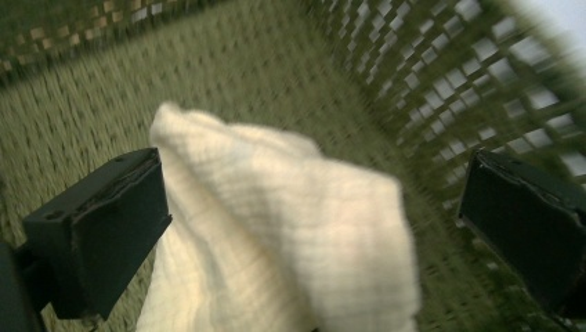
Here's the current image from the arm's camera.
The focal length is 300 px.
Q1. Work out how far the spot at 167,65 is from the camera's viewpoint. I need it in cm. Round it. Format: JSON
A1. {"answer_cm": 23}

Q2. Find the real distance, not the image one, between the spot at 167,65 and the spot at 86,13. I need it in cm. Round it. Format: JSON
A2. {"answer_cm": 7}

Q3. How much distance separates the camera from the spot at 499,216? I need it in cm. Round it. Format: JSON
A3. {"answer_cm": 8}

